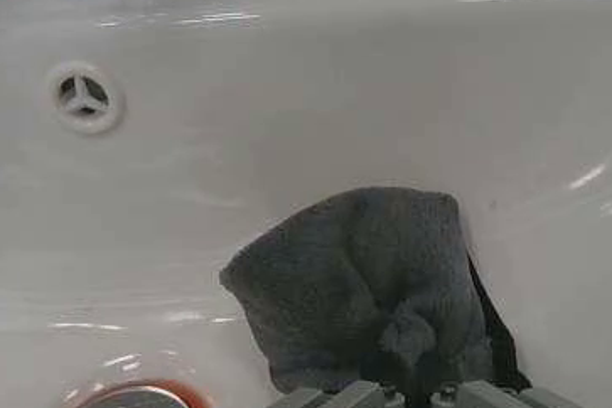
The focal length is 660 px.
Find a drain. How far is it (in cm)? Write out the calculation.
Location: (90, 103)
Opposite edges: (76, 62), (98, 131)
Span in the image = √((98 - 76)² + (131 - 62)²) = 72 px
Real span ≈ 2.5 cm
Depth = focal length · real span / span in the image = 660 · 2.5 / 72 = 22.9 cm
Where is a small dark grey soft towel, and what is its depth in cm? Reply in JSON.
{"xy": [359, 289], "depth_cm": 22.3}
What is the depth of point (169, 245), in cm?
26.5
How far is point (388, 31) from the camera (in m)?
0.222
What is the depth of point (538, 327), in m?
0.250
